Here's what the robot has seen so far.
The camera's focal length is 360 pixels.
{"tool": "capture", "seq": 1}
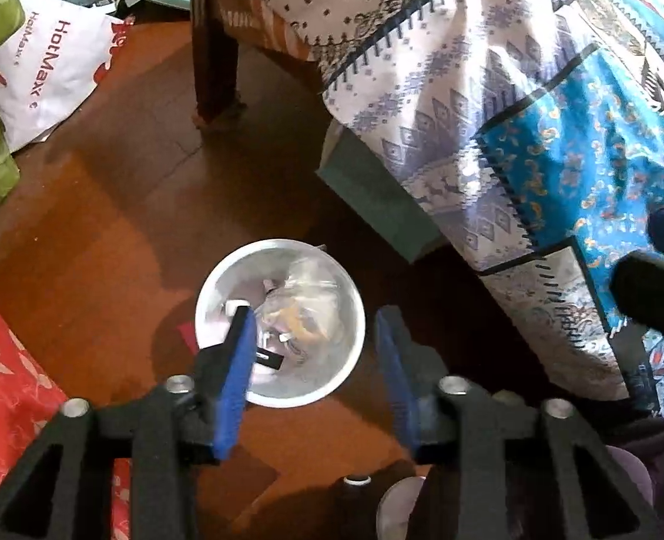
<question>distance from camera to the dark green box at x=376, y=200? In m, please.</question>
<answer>0.572</answer>
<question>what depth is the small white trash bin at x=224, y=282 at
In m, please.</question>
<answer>0.407</answer>
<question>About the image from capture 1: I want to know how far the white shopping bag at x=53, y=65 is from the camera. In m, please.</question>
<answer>0.411</answer>
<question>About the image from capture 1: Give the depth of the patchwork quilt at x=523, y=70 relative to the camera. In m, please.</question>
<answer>0.214</answer>
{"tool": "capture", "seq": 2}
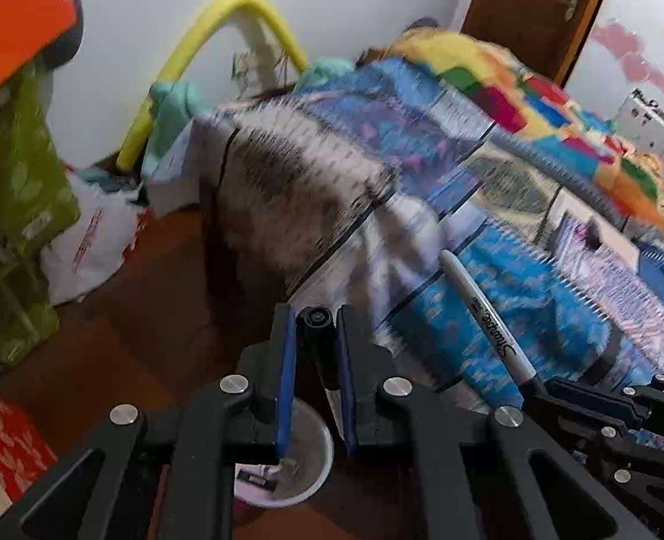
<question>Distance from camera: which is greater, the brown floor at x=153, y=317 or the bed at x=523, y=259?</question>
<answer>brown floor</answer>
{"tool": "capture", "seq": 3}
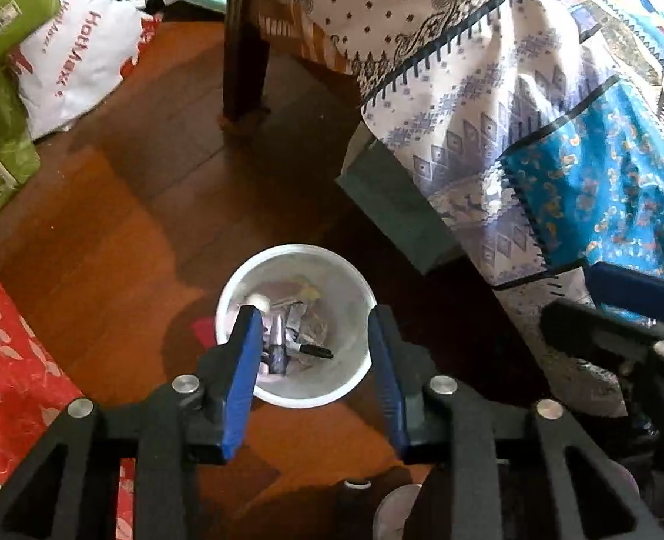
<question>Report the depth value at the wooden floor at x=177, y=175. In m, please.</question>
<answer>0.576</answer>
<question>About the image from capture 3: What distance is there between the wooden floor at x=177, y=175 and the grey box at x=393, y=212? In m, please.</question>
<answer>0.381</answer>
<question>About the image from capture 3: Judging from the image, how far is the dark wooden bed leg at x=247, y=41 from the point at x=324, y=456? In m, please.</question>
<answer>0.655</answer>
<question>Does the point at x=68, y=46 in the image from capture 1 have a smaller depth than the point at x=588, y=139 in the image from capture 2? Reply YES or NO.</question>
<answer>YES</answer>
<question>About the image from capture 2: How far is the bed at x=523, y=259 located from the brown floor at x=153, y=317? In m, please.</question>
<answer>0.752</answer>
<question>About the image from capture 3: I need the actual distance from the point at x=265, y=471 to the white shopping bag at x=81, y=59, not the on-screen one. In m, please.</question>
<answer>0.779</answer>
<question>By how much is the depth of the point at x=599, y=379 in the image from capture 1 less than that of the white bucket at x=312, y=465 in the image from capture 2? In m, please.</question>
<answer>0.224</answer>
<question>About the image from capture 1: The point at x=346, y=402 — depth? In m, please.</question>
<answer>0.574</answer>
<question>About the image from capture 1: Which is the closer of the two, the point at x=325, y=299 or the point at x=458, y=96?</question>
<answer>point at x=458, y=96</answer>
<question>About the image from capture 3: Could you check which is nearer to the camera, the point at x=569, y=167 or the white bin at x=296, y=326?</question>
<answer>point at x=569, y=167</answer>
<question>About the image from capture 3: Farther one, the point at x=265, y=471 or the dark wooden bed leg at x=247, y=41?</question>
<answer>point at x=265, y=471</answer>
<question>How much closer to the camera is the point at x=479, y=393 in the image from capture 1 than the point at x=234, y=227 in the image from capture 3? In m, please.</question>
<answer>0.512</answer>
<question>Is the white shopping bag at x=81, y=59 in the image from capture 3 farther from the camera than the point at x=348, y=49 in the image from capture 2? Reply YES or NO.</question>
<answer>NO</answer>
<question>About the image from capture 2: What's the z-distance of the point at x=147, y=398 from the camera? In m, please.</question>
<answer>0.649</answer>
